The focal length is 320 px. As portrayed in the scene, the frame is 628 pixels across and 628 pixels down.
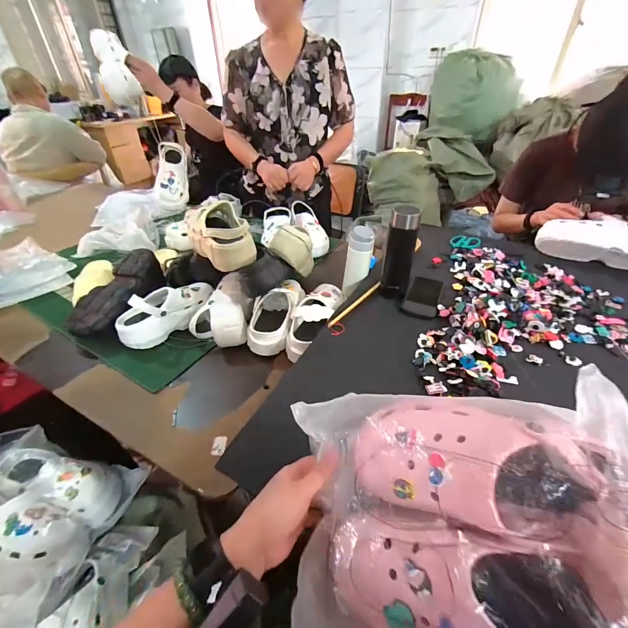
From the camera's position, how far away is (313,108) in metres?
1.10

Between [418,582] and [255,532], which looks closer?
[418,582]

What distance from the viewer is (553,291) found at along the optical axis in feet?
2.43

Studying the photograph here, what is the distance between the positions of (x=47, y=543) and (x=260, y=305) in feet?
2.03

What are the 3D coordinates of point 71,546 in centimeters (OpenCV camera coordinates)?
(-46.4, 44.4, 61.4)

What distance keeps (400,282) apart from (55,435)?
0.92 m

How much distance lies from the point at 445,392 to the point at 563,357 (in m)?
0.27

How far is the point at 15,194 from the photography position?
1421mm

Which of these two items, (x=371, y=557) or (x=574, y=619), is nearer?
(x=574, y=619)

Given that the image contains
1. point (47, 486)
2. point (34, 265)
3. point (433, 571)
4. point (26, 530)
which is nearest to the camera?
point (433, 571)

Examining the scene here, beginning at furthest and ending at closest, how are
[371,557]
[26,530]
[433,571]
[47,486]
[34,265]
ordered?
[34,265]
[47,486]
[26,530]
[371,557]
[433,571]

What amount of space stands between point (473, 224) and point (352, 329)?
199.4cm

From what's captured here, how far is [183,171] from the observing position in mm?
1249

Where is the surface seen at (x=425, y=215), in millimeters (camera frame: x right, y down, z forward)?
(768, -683, 2221)

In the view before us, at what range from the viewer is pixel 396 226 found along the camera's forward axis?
0.67m

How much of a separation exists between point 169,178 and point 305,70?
606mm

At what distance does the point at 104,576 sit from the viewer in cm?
62.5

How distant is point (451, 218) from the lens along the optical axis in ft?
7.67

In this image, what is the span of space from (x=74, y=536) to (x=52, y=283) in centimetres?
70.2

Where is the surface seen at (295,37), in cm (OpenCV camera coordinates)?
(-6.1, -89.9, 104.5)

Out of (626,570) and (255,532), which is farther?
(255,532)

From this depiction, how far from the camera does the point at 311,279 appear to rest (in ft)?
3.91

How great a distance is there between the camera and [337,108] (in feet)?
3.71
